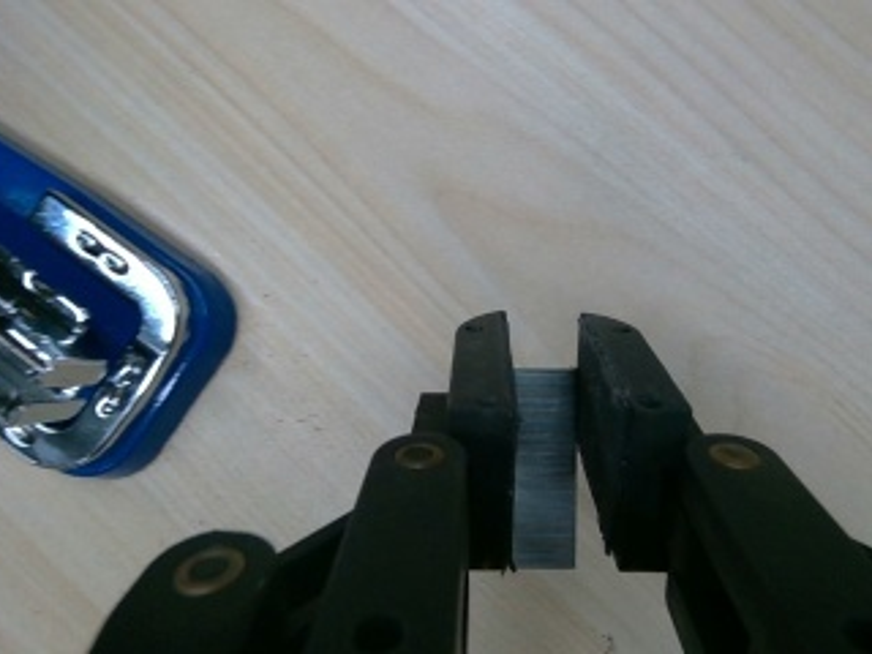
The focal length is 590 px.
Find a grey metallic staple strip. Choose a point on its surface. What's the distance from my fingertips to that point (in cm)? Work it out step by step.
Where the fingertips would meet: at (539, 361), depth ≈ 11.2 cm
Grey metallic staple strip: at (543, 461), depth ≈ 9.6 cm
Ahead = object depth − fingertip depth = 9.6 − 11.2 = -1.6 cm
Right of the fingertips ≈ -0.1 cm
Down from the fingertips ≈ 1.5 cm
Distance = √(ahead² + right² + down²) = √((-1.6)² + (-0.1)² + 1.5²) = 2.2 cm
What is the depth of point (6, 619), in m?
0.15
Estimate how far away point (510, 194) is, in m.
0.15
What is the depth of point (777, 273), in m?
0.14
